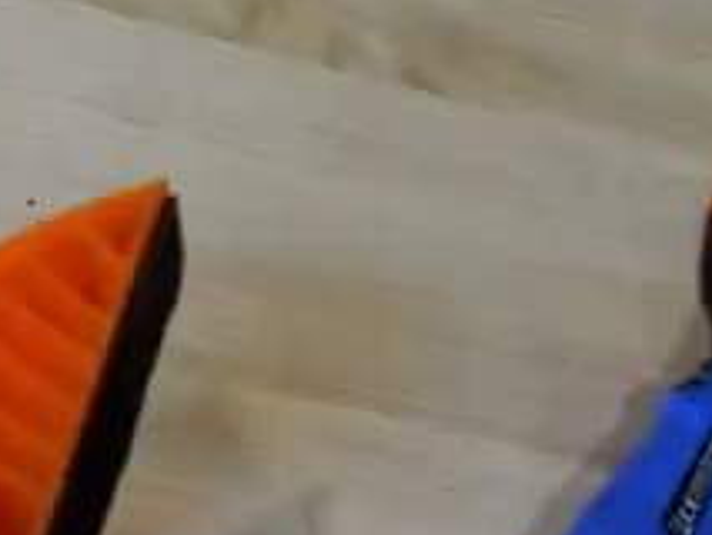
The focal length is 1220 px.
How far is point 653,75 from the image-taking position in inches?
20.38

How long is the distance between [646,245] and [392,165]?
107mm

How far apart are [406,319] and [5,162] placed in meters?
0.164

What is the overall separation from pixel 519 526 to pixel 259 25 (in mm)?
226

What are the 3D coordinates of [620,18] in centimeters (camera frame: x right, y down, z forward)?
(11.6, -10.9, 52.6)

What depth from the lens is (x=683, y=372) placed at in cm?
47.2

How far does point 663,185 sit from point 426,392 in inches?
5.34

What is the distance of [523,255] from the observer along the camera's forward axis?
0.482 metres

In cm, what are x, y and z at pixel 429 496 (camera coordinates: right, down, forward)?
(2.7, 8.2, 44.4)

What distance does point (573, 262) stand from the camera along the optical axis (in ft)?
1.585

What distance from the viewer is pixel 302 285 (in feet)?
1.533

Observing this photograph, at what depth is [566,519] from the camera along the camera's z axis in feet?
1.466

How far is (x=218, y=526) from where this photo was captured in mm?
433

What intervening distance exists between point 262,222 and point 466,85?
0.347 ft

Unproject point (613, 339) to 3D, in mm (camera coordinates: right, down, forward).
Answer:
(100, 28, 473)

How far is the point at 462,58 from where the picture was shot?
1.675 feet

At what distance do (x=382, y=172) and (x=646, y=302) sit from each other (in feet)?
0.383

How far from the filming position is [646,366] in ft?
1.545
